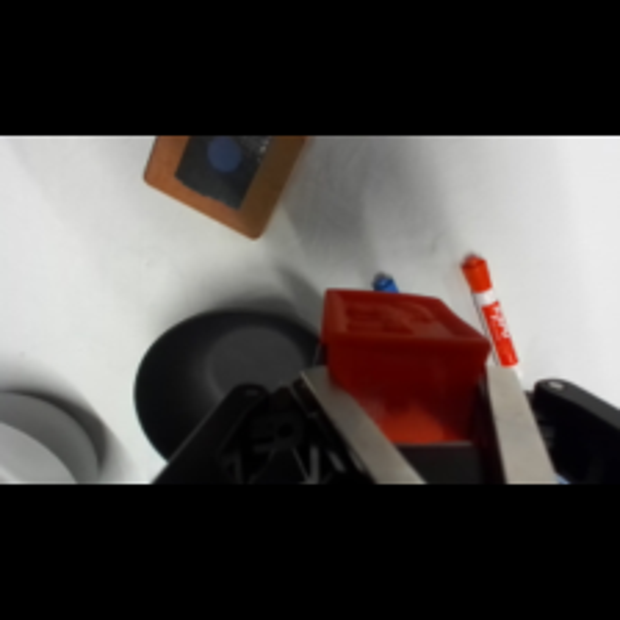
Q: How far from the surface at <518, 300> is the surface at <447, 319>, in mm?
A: 210 millimetres.
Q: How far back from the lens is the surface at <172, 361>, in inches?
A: 11 inches.
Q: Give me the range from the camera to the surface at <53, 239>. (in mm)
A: 281 millimetres.
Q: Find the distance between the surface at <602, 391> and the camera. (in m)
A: 0.32 metres.
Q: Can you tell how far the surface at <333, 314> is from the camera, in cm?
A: 12 centimetres.
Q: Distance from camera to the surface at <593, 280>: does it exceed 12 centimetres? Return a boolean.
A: True
